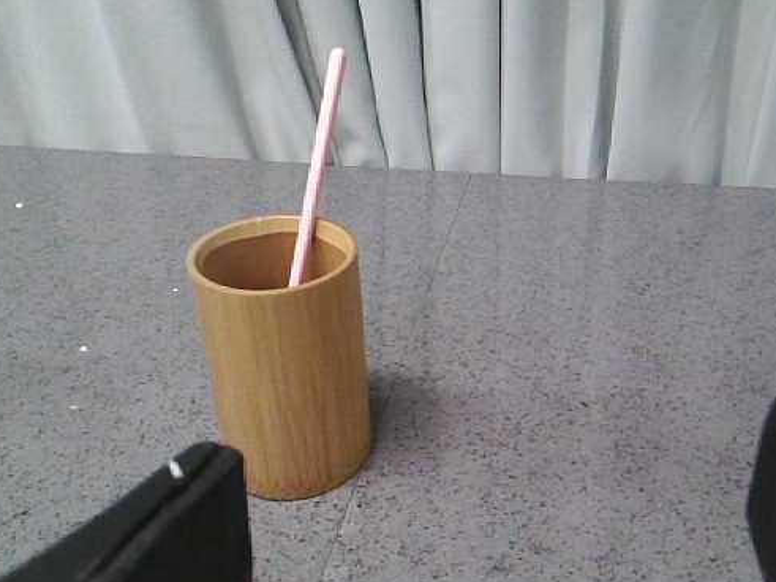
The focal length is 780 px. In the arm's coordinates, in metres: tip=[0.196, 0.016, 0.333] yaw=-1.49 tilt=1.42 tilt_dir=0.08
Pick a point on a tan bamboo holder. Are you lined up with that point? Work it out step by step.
Tan bamboo holder: at (285, 345)
Going straight down, the gripper lands: below the picture
Gap right in the picture ≈ -0.098 m
Gap up in the picture ≈ 0.220 m
Picture right, in the arm's axes = (cos(yaw), sin(yaw)) = (cos(-1.49), sin(-1.49)) = (0.081, -0.997)
Picture up, in the arm's axes = (-sin(yaw), cos(yaw)) = (0.997, 0.081)
Move = gap right * picture right + gap up * picture up = -0.098 * (0.081, -0.997) + 0.220 * (0.997, 0.081) = (0.211, 0.116) m
New position = tip + move = (0.196, 0.016) + (0.211, 0.116) = (0.407, 0.132) m
Length of the move = sqrt(0.211^2 + 0.116^2) = 0.241 m
Lined up (within 0.02 m)? 0.241 >= 0.02, so no
